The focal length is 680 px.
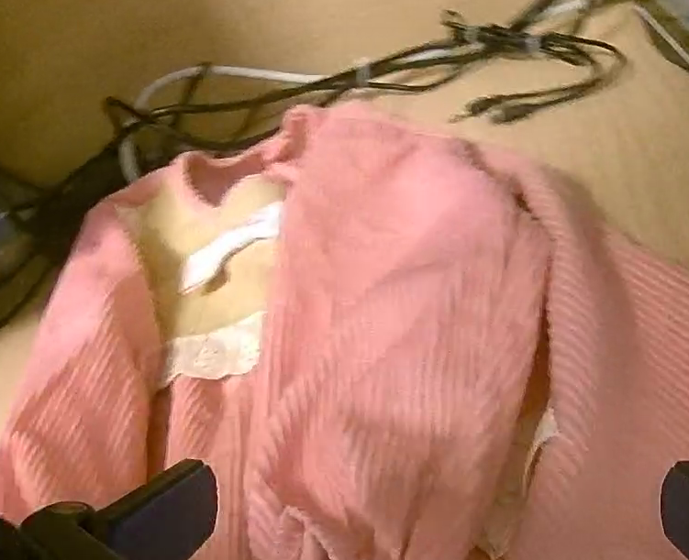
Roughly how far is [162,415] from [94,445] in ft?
0.146

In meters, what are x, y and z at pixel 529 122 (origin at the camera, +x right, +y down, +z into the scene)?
(0.103, -0.090, 0.372)

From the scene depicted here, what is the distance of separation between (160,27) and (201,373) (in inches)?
11.65

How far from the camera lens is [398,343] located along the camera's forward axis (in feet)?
0.775

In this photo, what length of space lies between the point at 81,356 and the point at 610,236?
23.9 centimetres

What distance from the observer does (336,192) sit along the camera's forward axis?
341mm

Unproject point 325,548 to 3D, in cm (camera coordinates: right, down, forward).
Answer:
(-0.7, 7.9, 19.3)

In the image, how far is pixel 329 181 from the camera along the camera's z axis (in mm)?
347

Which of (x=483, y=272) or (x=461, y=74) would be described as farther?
(x=461, y=74)

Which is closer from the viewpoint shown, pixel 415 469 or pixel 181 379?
pixel 415 469

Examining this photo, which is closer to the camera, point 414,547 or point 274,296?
point 414,547

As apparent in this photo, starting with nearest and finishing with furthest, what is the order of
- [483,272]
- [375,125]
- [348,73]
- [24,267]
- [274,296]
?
[483,272] < [274,296] < [375,125] < [348,73] < [24,267]

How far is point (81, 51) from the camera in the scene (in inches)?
19.56

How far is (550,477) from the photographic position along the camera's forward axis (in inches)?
7.60

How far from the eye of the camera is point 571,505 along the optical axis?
189 mm

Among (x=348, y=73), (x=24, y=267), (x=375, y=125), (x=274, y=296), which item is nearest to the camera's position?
(x=274, y=296)

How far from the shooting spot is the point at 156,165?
1.581ft

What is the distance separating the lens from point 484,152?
330 mm

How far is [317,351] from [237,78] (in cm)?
29.0

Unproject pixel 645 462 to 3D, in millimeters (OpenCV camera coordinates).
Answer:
(94, 58, 199)

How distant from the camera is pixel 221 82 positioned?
0.482 meters

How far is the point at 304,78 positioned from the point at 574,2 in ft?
0.634

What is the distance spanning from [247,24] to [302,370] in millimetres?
320
